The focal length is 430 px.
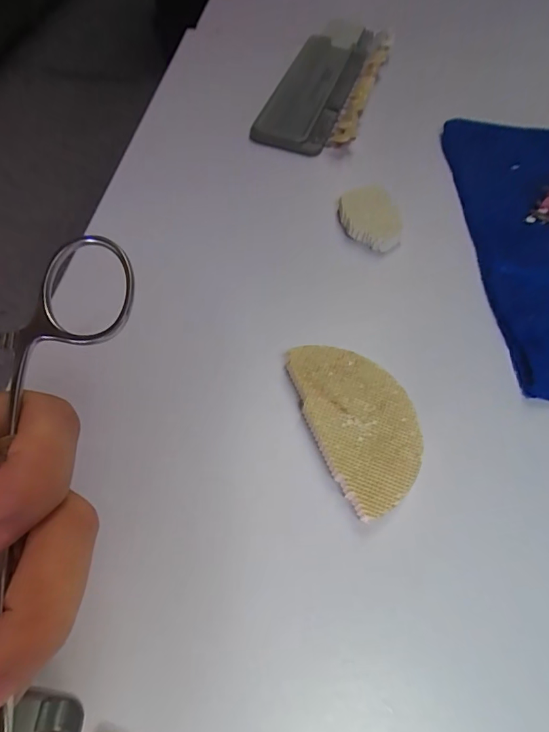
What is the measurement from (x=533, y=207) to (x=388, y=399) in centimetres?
17.7

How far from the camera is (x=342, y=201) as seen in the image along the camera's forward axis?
0.830ft

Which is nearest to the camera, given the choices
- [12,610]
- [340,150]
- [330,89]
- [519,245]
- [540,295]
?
[12,610]

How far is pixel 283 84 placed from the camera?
321 mm

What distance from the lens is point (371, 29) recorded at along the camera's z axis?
1.169 ft

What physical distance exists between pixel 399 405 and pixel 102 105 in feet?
1.000

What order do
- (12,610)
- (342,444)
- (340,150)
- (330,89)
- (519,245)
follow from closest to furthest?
1. (12,610)
2. (342,444)
3. (519,245)
4. (340,150)
5. (330,89)

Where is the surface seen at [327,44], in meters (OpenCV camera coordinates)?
(0.042, -0.258, 0.345)

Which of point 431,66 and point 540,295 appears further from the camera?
point 431,66

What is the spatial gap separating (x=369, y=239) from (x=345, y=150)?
3.45 inches

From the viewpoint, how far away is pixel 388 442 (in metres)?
0.171

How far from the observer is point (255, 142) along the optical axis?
294 mm

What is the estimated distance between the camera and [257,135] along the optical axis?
0.956 feet

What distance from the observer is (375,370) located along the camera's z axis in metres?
0.189

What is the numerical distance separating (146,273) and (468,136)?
0.248m

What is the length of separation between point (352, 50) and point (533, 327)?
28.4 centimetres

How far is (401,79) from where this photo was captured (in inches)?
13.16

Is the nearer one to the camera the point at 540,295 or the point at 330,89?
the point at 540,295

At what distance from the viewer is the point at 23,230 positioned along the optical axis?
1.732 feet

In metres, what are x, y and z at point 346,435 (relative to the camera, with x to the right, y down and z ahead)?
(0.029, 0.028, 0.171)

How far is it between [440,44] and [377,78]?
56mm

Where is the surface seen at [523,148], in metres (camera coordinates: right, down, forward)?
(0.169, -0.147, 0.291)

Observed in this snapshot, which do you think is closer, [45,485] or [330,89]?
[45,485]
